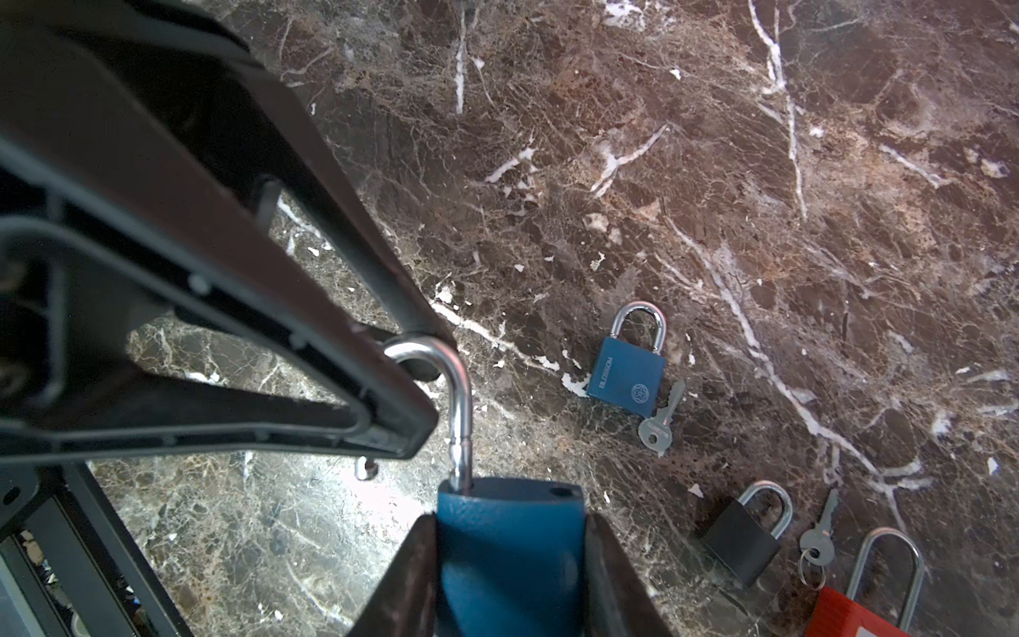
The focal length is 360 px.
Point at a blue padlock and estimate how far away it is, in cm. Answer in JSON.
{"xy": [624, 383], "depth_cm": 20.3}
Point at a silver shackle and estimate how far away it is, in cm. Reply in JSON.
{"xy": [405, 348], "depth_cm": 9.3}
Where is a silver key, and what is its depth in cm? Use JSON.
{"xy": [653, 430], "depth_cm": 20.9}
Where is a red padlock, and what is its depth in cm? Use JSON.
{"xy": [840, 616], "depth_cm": 17.5}
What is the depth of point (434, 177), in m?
0.247
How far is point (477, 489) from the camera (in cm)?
9.0
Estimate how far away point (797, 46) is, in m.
0.254
